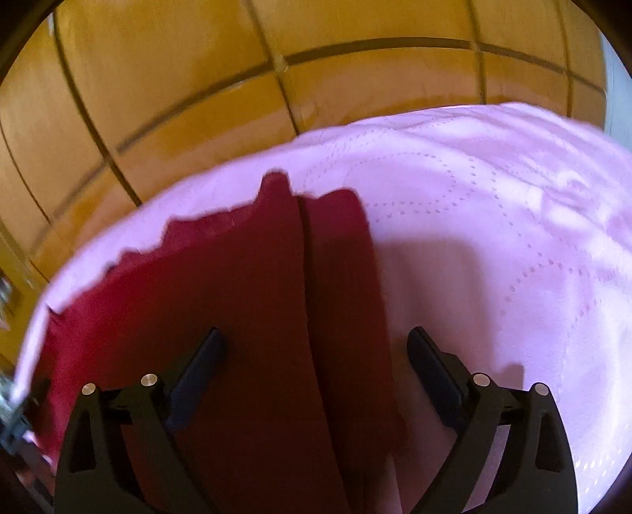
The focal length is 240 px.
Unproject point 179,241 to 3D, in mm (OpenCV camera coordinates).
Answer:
(-111, -17, 177)

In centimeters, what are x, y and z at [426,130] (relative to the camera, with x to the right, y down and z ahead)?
(13.5, -16.3, 25.0)

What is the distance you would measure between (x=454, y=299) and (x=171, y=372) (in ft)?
0.45

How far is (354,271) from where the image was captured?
0.411 feet

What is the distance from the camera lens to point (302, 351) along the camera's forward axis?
0.10m

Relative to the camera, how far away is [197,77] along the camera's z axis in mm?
275

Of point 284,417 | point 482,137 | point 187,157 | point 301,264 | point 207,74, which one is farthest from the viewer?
point 187,157

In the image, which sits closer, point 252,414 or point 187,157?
point 252,414

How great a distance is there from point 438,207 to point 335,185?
94 millimetres

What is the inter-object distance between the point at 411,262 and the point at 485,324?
58 millimetres

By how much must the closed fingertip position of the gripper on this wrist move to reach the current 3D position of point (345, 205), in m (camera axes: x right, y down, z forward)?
(0.017, -0.073, 0.027)

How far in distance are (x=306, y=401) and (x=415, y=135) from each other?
0.26 metres

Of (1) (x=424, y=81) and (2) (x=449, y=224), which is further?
(1) (x=424, y=81)

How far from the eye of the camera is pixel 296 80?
310 mm

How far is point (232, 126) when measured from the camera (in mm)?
352

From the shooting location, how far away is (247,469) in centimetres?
7.1

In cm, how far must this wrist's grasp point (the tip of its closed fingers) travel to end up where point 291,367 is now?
3.6

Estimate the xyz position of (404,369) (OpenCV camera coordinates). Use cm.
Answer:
(4.0, 4.9, 10.2)

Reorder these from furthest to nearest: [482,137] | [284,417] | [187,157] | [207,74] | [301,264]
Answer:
[187,157] > [207,74] > [482,137] > [301,264] > [284,417]

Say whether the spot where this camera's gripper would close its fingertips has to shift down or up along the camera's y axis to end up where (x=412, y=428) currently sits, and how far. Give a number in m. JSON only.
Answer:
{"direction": "down", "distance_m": 0.035}

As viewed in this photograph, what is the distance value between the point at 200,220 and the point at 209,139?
0.26 m

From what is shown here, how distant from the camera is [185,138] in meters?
0.35

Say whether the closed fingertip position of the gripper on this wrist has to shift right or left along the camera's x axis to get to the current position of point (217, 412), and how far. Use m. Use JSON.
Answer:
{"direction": "left", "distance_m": 0.045}

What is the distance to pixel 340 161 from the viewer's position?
0.24m

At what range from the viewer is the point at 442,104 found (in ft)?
1.12

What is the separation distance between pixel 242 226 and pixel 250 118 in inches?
11.60

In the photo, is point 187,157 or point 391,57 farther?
point 187,157
